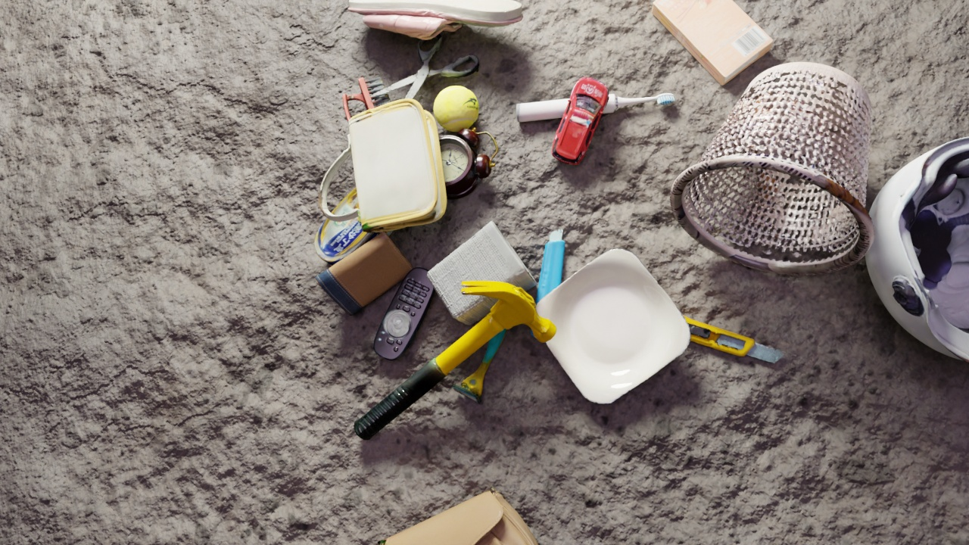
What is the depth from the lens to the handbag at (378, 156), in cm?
95.1
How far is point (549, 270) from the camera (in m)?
0.936
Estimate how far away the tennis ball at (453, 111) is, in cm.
100.1
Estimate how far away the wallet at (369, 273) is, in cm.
96.0
